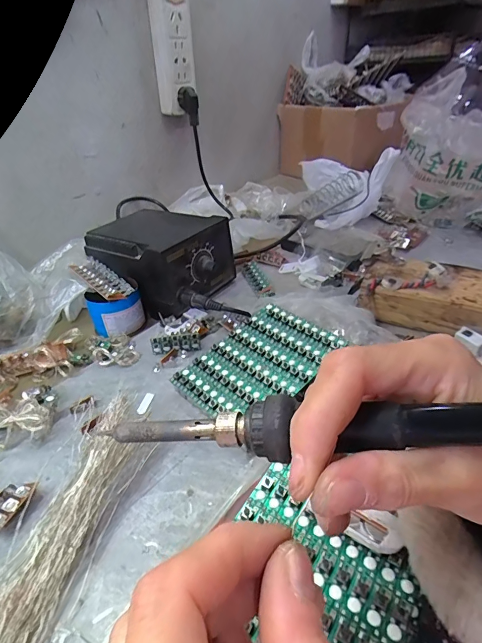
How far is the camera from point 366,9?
851mm

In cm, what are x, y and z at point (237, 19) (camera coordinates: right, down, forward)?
(-0.6, -49.2, 63.2)

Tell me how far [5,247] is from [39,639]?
442 millimetres

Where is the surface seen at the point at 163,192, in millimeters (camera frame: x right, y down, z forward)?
(-133, -220, 665)

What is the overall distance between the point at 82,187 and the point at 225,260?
250 millimetres

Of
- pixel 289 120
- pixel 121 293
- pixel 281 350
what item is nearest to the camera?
pixel 281 350

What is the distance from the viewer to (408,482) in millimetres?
117

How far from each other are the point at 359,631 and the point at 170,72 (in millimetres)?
658

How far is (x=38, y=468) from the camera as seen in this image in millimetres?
286

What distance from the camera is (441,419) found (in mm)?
123

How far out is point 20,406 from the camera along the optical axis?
303 millimetres

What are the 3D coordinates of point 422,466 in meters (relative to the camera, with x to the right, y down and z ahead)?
(0.057, 0.045, 0.121)

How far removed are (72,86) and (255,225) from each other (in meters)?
0.294

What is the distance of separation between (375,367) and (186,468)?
7.91 inches

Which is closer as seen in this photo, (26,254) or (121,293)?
(121,293)

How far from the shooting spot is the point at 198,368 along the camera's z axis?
34.3 centimetres

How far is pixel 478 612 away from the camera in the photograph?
0.145 metres

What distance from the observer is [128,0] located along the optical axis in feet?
1.656

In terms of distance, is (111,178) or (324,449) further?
(111,178)

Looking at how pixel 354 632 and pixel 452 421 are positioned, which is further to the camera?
pixel 354 632

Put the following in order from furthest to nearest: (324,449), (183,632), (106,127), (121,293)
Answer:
(106,127), (121,293), (324,449), (183,632)

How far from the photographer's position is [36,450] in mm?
299

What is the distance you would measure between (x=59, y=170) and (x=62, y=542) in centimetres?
46.3
